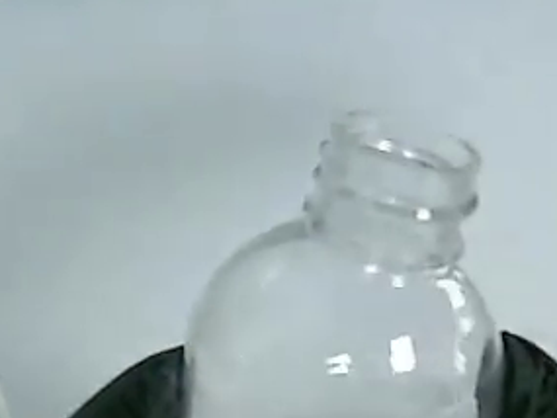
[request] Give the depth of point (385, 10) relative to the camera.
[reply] 58.1cm or so.
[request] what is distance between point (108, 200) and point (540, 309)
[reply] It's about 20.1cm.
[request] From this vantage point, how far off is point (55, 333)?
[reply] Roughly 34.5cm.
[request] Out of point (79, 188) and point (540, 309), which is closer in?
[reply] Going with point (540, 309).
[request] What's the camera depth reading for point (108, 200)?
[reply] 41.6cm, roughly.
